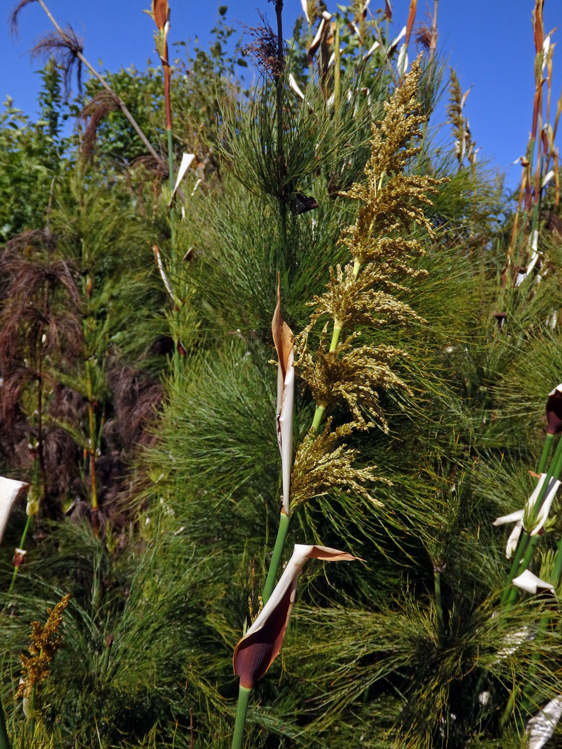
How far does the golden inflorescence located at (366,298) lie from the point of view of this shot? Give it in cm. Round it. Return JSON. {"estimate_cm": 59}
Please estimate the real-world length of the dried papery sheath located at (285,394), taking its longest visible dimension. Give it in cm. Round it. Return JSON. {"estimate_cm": 14}
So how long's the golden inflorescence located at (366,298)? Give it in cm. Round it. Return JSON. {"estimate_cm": 33}
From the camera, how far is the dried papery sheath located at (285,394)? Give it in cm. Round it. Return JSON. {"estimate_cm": 51}
